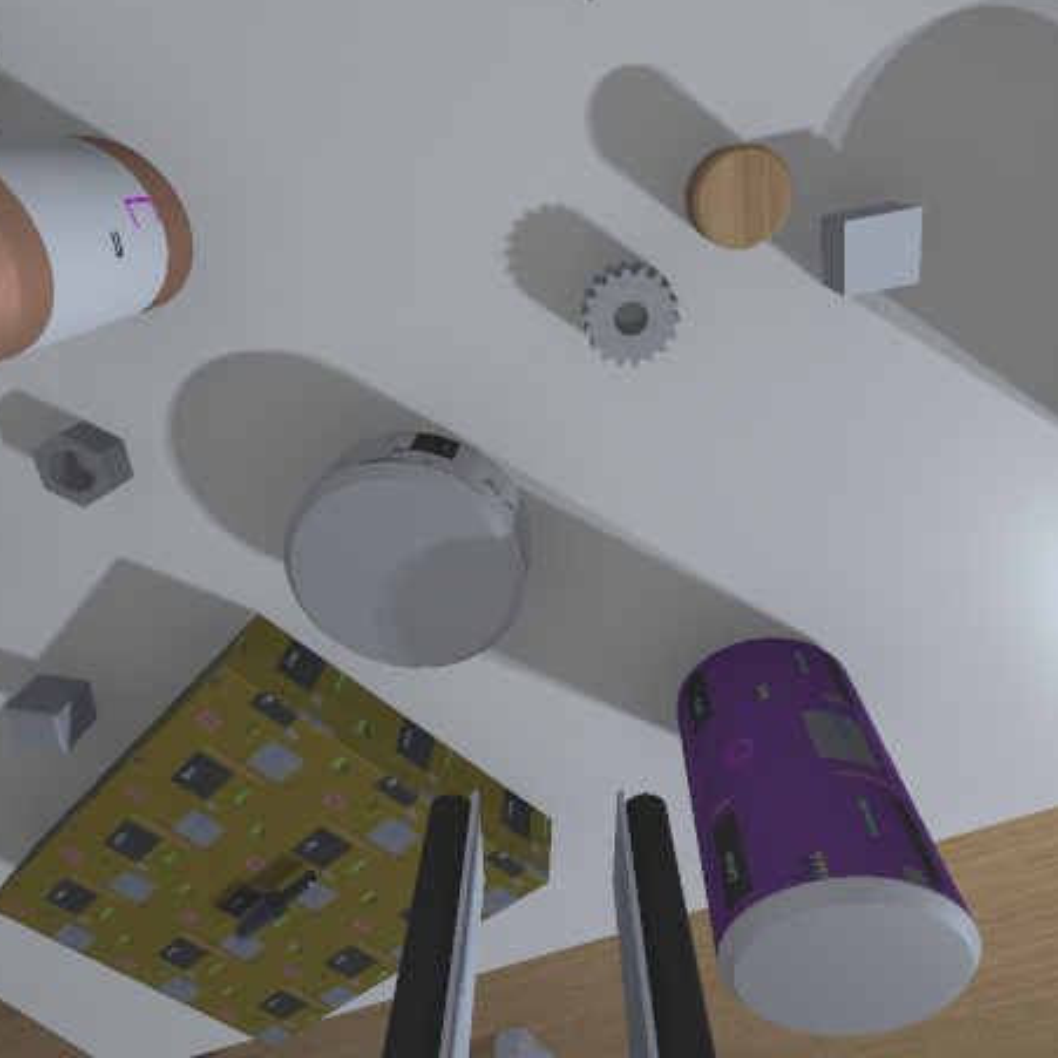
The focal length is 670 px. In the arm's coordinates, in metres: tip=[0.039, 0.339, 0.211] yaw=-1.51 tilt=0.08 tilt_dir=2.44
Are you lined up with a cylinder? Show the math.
Cylinder: pixel (740, 195)
Where the gripper would land: (571, 421)
Offset right in the image ≈ 0.046 m
Offset up in the image ≈ 0.074 m
Image right, in the arm's axes = (cos(yaw), sin(yaw)) = (cos(-1.51), sin(-1.51)) = (0.061, -0.998)
Image up, in the arm's axes = (-sin(yaw), cos(yaw)) = (0.998, 0.061)
Move = offset right × image right + offset up × image up = 0.046 × (0.061, -0.998) + 0.074 × (0.998, 0.061) = (0.077, -0.041) m
New position = tip + move = (0.039, 0.339) + (0.077, -0.041) = (0.116, 0.298) m
Length of the move = √(0.077² + (-0.041)²) = 0.087 m
Lined up (within 0.02 m)? 0.087 ≥ 0.02, so no
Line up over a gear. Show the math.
Gear: pixel (636, 331)
Where the gripper would land: (571, 421)
Offset right in the image ≈ 0.020 m
Offset up in the image ≈ 0.035 m
Image right, in the arm's axes = (cos(yaw), sin(yaw)) = (cos(-1.51), sin(-1.51)) = (0.061, -0.998)
Image up, in the arm's axes = (-sin(yaw), cos(yaw)) = (0.998, 0.061)
Move = offset right × image right + offset up × image up = 0.020 × (0.061, -0.998) + 0.035 × (0.998, 0.061) = (0.036, -0.018) m
New position = tip + move = (0.039, 0.339) + (0.036, -0.018) = (0.075, 0.321) m
Length of the move = √(0.036² + (-0.018)²) = 0.040 m
Already lined up (within 0.02 m)? 0.040 ≥ 0.02, so no
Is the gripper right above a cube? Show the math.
Cube: pixel (871, 247)
Where the gripper would land: (571, 421)
Offset right in the image ≈ 0.084 m
Offset up in the image ≈ 0.061 m
Image right, in the arm's axes = (cos(yaw), sin(yaw)) = (cos(-1.51), sin(-1.51)) = (0.061, -0.998)
Image up, in the arm's axes = (-sin(yaw), cos(yaw)) = (0.998, 0.061)
Move = offset right × image right + offset up × image up = 0.084 × (0.061, -0.998) + 0.061 × (0.998, 0.061) = (0.066, -0.080) m
New position = tip + move = (0.039, 0.339) + (0.066, -0.080) = (0.105, 0.259) m
Length of the move = √(0.066² + (-0.080)²) = 0.104 m
Lined up (within 0.02 m)? 0.104 ≥ 0.02, so no
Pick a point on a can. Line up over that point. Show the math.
Can: pixel (411, 550)
Where the gripper would land: (571, 421)
Offset right in the image ≈ -0.052 m
Offset up in the image ≈ -0.034 m
Image right, in the arm's axes = (cos(yaw), sin(yaw)) = (cos(-1.51), sin(-1.51)) = (0.061, -0.998)
Image up, in the arm's axes = (-sin(yaw), cos(yaw)) = (0.998, 0.061)
Move = offset right × image right + offset up × image up = -0.052 × (0.061, -0.998) + (-0.034) × (0.998, 0.061) = (-0.037, 0.050) m
New position = tip + move = (0.039, 0.339) + (-0.037, 0.050) = (0.002, 0.389) m
Length of the move = √((-0.037)² + 0.050²) = 0.062 m
Already lined up (within 0.02 m)? 0.062 ≥ 0.02, so no
